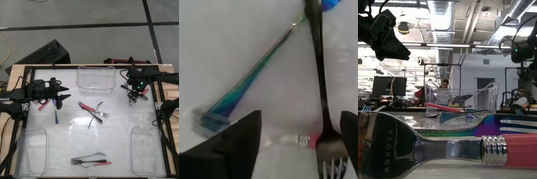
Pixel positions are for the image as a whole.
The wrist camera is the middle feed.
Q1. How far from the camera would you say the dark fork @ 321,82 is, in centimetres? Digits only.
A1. 13.3

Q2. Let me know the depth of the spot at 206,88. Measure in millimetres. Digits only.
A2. 146

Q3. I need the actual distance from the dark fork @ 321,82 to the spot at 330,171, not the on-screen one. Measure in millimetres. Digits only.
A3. 78

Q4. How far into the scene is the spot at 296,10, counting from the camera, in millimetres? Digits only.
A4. 121

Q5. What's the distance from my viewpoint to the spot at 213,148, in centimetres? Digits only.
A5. 6.4

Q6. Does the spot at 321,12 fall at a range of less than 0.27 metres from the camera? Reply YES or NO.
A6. YES

